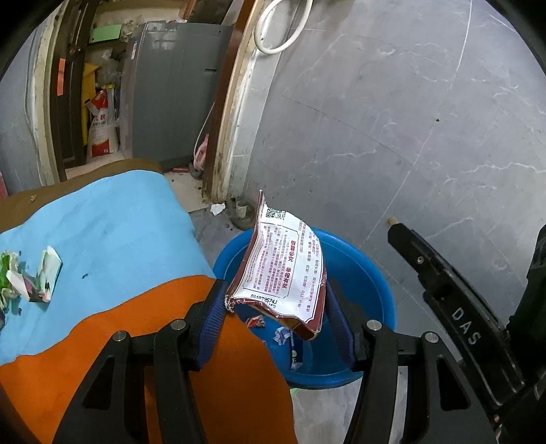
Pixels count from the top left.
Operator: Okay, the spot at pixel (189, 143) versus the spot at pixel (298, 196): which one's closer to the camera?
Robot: The spot at pixel (298, 196).
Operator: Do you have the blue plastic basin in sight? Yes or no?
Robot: Yes.
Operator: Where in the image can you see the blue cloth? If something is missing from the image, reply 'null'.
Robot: (113, 232)
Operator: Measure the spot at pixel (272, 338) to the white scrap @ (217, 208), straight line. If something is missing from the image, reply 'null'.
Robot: 0.670 m.
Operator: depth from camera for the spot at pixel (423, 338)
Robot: 0.061 m.
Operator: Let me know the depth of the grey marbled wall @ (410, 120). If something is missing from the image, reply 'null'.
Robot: 0.380 m.
